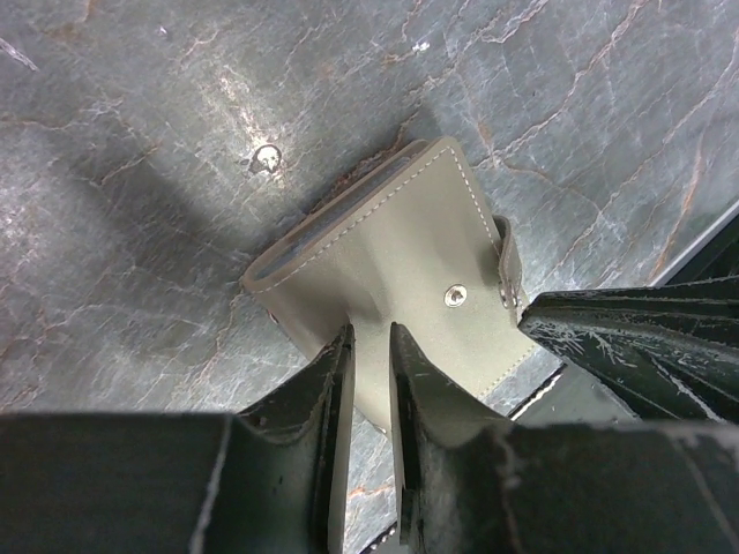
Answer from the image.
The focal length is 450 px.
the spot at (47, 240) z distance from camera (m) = 0.112
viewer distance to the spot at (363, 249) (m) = 0.137
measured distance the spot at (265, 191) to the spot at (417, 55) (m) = 0.065
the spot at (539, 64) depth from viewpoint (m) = 0.169
